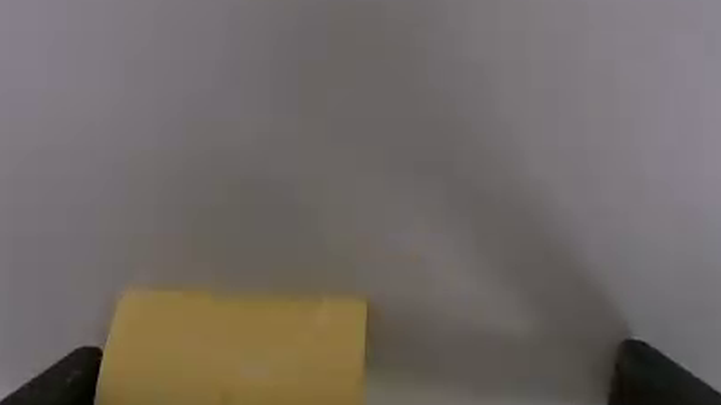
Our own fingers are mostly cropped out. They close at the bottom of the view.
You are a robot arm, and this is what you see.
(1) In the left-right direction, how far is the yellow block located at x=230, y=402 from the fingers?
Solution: 1.5 centimeters left
